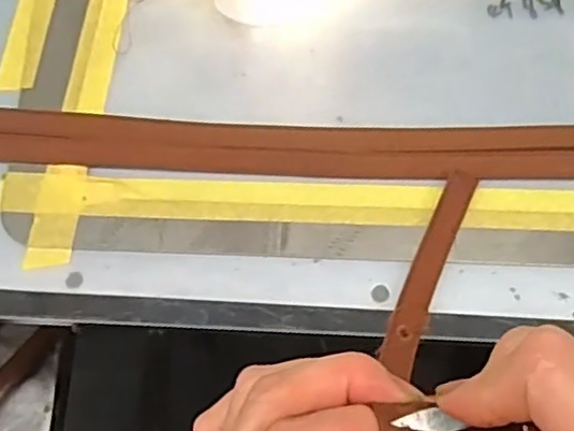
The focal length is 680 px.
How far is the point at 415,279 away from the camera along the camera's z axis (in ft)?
1.083

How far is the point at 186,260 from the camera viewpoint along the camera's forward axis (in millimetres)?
360

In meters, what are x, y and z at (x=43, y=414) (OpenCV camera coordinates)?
(-0.210, 0.173, 0.602)

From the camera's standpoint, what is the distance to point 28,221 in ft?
1.251

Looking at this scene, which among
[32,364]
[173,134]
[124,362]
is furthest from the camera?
[124,362]

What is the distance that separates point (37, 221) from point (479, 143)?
24.3 cm

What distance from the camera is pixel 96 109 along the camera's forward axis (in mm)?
407

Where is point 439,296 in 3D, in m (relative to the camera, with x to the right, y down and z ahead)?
(0.076, 0.040, 0.332)

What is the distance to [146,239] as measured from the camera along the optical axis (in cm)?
36.7

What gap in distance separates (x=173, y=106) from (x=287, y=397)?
0.248 meters

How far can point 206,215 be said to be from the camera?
370mm

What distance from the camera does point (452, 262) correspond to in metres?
0.341

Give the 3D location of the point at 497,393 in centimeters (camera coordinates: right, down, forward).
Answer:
(5.3, 4.4, 16.4)

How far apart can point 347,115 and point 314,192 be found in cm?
5.4

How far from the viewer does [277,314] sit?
343mm

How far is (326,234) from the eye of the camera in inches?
14.08

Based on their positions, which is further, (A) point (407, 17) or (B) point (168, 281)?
(A) point (407, 17)

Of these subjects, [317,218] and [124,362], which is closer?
[317,218]

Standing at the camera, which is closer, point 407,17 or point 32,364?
point 407,17

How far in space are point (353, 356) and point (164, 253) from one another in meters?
0.184

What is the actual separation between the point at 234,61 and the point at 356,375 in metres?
0.265

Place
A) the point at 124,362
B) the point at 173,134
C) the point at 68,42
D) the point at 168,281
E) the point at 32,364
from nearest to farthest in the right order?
the point at 168,281
the point at 173,134
the point at 68,42
the point at 32,364
the point at 124,362

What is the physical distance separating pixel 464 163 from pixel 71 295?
21.7cm
